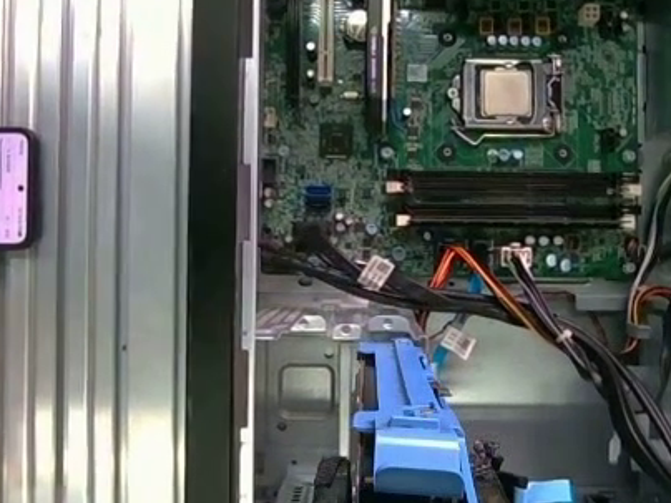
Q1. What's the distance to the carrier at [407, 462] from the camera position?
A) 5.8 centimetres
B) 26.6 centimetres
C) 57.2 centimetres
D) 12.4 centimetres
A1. D

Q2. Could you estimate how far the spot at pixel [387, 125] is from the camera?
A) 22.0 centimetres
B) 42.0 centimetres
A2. B

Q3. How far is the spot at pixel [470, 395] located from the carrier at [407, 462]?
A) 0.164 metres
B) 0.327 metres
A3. B

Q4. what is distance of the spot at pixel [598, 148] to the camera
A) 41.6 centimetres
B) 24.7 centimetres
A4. A

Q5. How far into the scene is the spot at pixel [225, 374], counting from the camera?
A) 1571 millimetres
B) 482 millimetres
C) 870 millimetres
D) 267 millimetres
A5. D

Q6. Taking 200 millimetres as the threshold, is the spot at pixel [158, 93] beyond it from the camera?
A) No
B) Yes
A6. B

